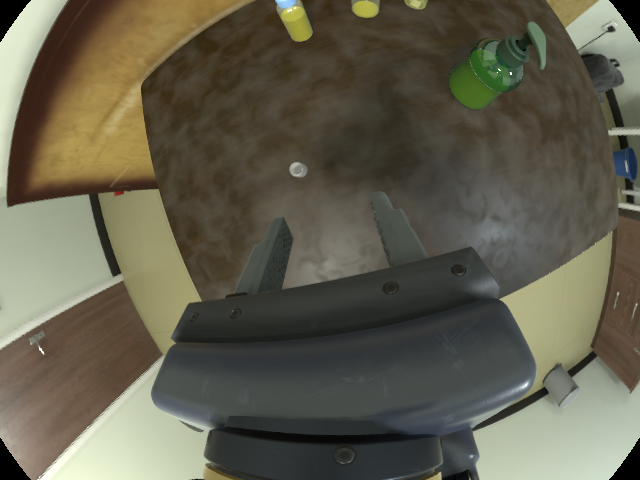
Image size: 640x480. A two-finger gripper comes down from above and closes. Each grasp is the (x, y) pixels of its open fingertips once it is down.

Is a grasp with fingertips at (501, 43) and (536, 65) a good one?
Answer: Yes

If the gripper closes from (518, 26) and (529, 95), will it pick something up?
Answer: Yes

